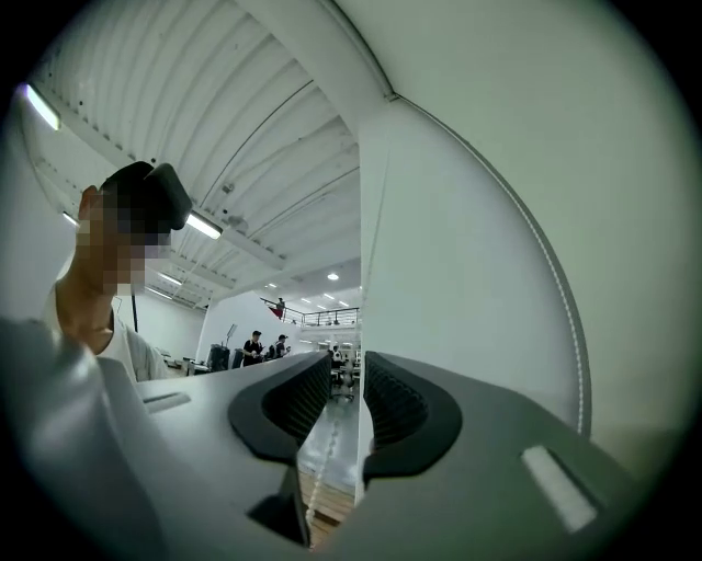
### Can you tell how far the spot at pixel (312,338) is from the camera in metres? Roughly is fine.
4.5 metres

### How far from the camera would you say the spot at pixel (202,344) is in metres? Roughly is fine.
2.8 metres

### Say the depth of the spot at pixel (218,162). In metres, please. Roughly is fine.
1.0 metres

